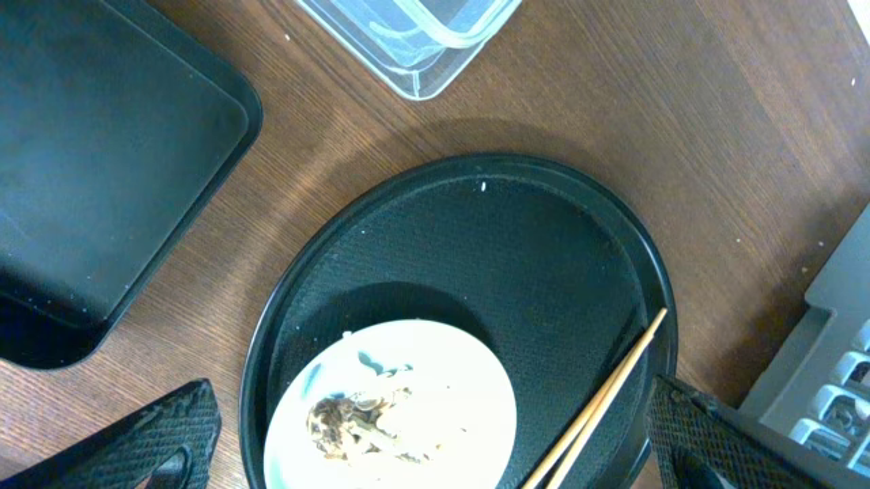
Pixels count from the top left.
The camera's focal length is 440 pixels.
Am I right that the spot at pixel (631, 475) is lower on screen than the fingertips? Yes.
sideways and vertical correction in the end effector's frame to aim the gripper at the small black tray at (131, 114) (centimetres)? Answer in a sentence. It's 18.0 centimetres to the left and 2.9 centimetres up in the gripper's frame.
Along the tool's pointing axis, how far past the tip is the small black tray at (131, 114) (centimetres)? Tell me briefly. 19.3 centimetres or so.
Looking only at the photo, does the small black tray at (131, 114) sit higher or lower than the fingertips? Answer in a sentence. The small black tray at (131, 114) is higher in the photo.
